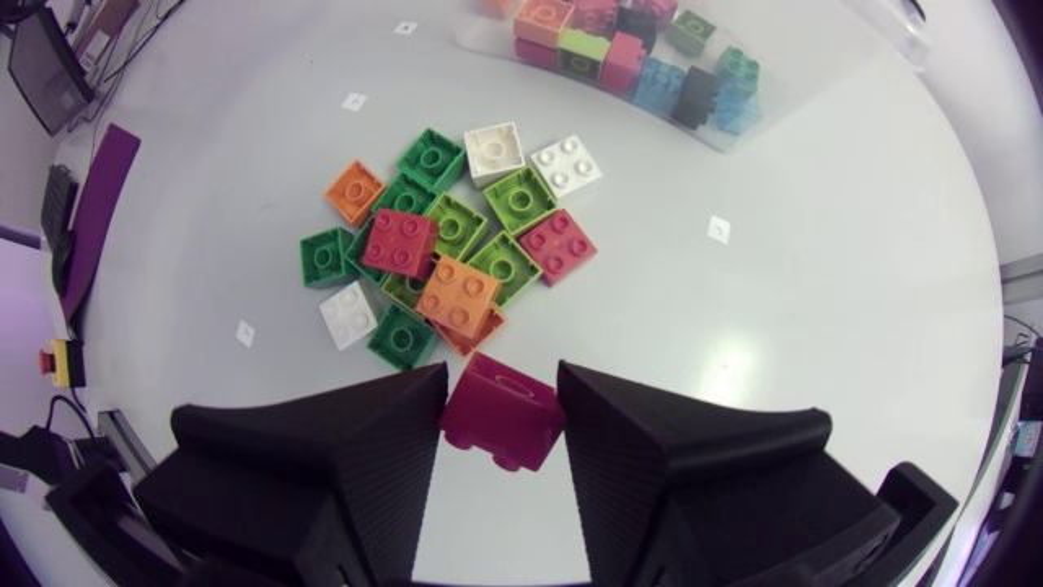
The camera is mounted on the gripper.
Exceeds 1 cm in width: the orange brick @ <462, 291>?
Yep
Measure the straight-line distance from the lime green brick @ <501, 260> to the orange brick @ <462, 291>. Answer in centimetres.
About 3.2 cm.
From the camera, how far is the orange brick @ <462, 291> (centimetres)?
The depth is 17.7 cm.
